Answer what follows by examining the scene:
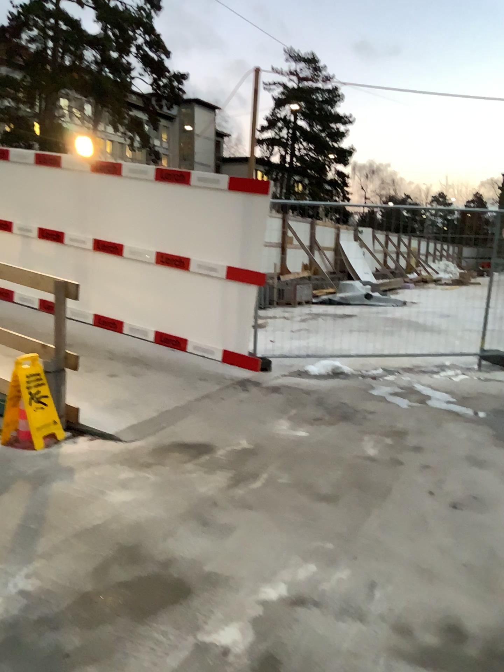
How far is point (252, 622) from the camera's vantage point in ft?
7.21

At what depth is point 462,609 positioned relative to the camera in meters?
2.38

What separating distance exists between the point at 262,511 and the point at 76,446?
1531mm

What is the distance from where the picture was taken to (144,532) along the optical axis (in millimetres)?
2812

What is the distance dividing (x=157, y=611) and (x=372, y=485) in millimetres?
1740

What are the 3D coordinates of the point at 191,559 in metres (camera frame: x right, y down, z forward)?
(-0.28, 1.08, 2.61)

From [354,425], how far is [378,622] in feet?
8.27

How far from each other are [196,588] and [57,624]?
572 mm

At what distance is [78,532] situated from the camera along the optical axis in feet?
9.12

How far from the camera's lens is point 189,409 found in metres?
4.86

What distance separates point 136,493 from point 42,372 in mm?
1594

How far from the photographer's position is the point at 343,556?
270cm

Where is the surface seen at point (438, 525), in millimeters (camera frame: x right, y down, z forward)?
(1038, 1088, 3088)

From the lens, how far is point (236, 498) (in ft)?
10.7

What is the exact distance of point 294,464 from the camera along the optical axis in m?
3.81

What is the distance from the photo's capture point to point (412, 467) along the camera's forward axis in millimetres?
3861

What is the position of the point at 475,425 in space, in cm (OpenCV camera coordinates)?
(195, 84, 484)

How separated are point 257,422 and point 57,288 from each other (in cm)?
191
